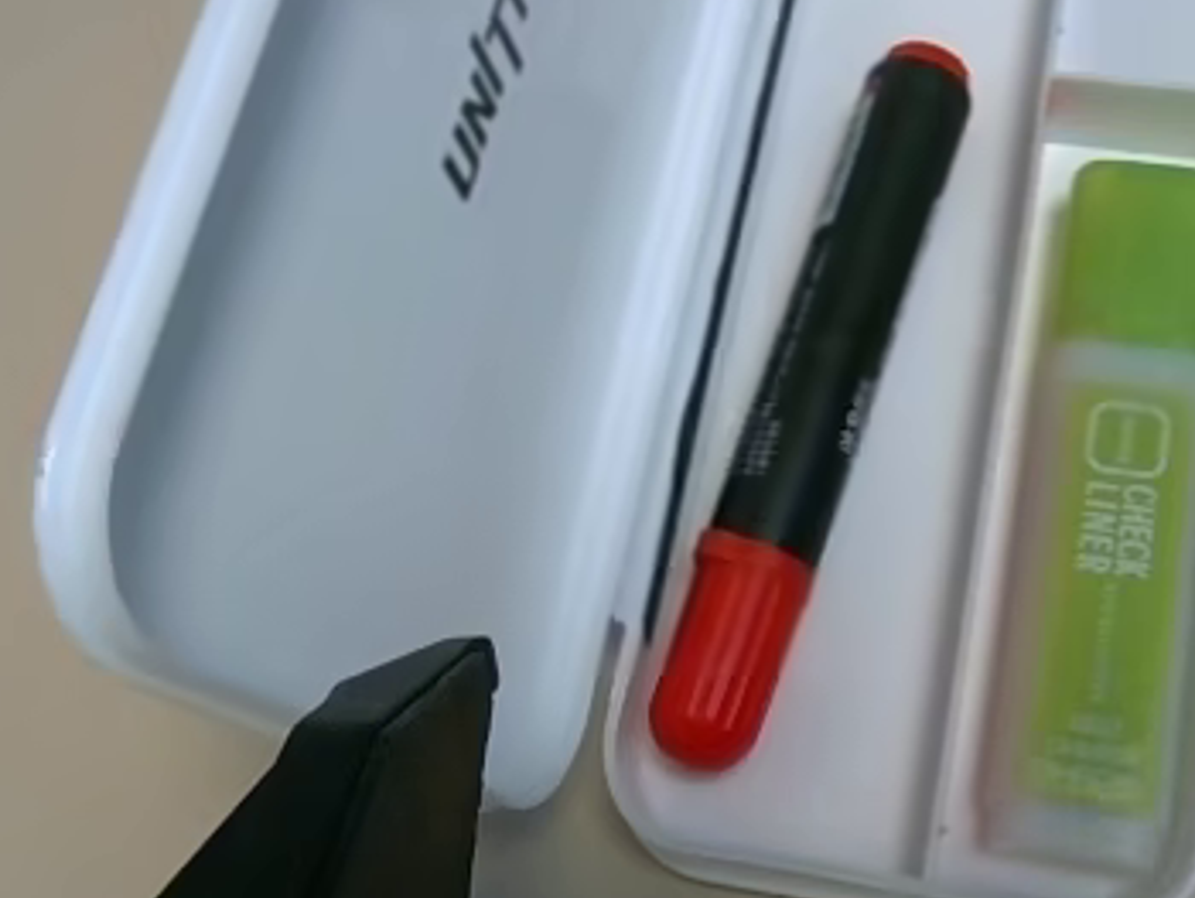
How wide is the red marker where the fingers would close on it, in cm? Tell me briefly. The breadth of the red marker is about 1.6 centimetres.
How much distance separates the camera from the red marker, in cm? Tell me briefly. The red marker appears at a camera distance of 19.5 centimetres.
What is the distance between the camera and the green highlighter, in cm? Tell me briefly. The green highlighter has a depth from the camera of 20.0 centimetres.
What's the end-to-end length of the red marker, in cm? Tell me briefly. Judging from the image, the red marker is about 11.9 centimetres long.
